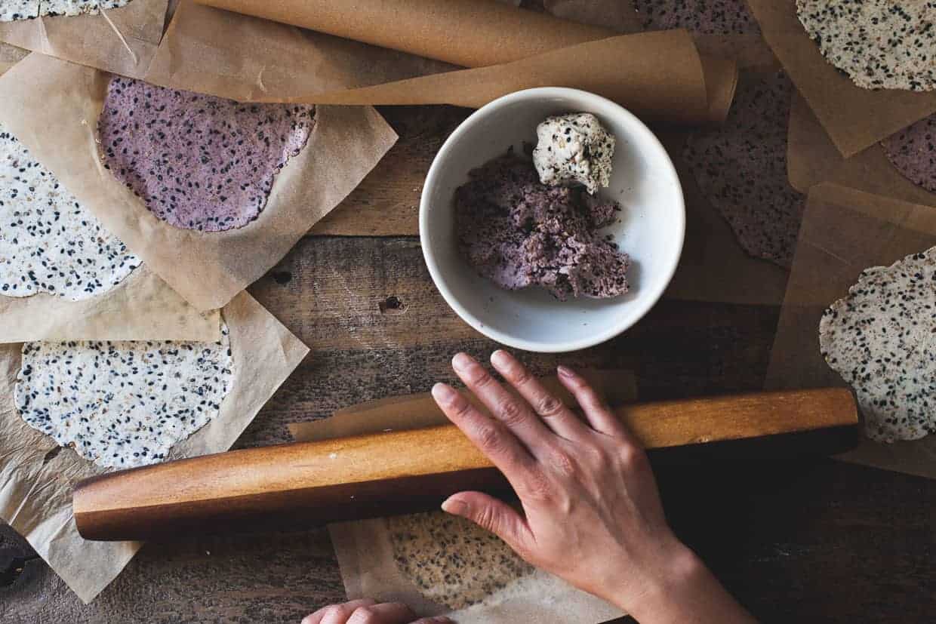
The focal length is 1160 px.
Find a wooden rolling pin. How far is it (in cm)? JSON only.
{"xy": [393, 467], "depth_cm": 70.1}
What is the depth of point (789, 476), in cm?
75.7
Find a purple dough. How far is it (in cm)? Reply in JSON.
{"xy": [198, 152], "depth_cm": 75.3}
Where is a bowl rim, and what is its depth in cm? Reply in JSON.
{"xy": [438, 272], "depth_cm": 68.2}
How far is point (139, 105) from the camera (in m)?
0.748
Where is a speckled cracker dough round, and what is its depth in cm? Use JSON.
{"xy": [123, 394], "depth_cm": 75.8}
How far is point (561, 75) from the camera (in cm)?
70.8
